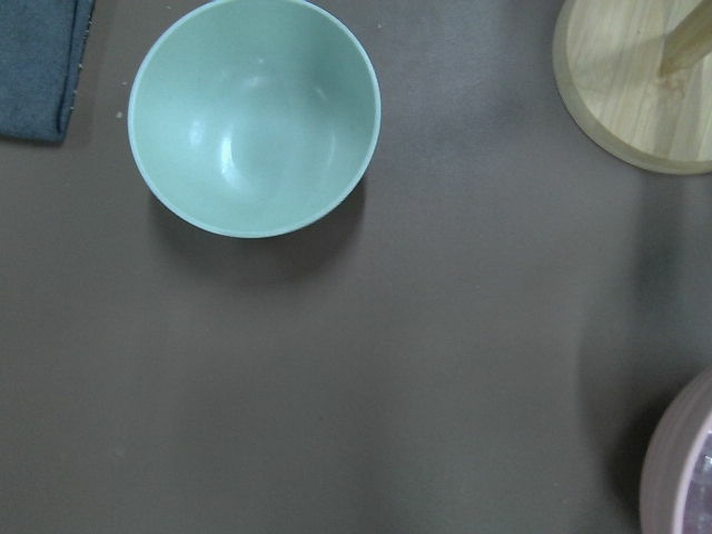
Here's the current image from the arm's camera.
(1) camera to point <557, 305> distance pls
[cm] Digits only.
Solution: 30.9
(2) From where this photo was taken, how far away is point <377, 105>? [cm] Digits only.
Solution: 26.8
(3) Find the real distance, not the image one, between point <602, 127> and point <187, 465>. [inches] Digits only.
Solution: 12.7
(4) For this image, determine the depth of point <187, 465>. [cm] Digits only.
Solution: 30.8
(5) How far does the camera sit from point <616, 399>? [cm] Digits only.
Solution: 30.0
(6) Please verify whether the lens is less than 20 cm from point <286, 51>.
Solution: No.
